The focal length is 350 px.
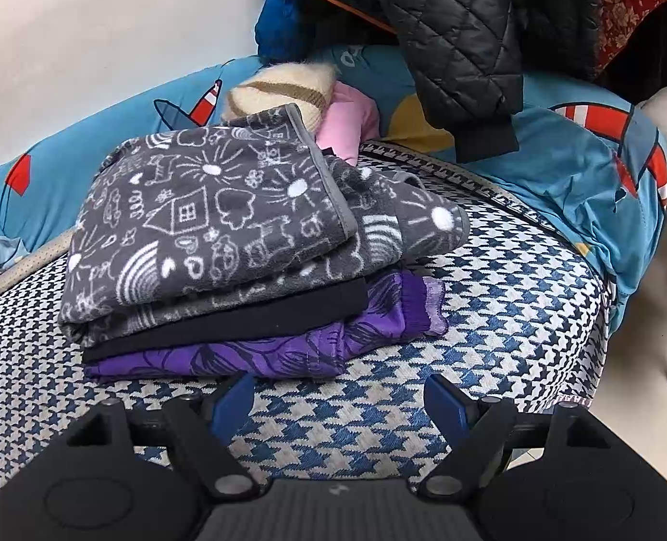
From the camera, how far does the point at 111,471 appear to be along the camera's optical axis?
5.0 centimetres

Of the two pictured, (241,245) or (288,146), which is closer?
(241,245)

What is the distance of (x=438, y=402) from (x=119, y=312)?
0.224 meters

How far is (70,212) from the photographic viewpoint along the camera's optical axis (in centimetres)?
46.3

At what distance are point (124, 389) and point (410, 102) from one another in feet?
1.576

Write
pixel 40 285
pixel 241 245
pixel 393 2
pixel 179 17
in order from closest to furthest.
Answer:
pixel 241 245
pixel 393 2
pixel 40 285
pixel 179 17

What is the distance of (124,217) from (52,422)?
202 mm

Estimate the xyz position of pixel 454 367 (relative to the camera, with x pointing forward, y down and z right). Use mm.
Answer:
(244, 70, 88)

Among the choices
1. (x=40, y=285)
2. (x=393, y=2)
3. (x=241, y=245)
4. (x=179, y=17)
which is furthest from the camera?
(x=179, y=17)

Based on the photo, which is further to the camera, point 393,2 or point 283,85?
point 283,85

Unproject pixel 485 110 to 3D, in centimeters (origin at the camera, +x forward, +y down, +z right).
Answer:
(28.7, -14.9, 13.8)

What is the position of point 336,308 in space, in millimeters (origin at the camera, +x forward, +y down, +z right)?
(231, 25, 2)

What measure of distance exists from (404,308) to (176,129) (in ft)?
1.647

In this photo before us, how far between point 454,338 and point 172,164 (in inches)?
10.38

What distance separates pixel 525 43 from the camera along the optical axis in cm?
28.6

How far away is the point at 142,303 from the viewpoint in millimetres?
210

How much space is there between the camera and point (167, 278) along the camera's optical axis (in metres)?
0.206

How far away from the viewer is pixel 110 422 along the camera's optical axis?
0.230 ft

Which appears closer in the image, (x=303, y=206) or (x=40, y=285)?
(x=303, y=206)

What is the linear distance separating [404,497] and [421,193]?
0.219m

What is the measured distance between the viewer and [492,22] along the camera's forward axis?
0.831 feet

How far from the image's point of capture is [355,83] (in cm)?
51.2

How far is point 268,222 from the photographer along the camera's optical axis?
0.227m
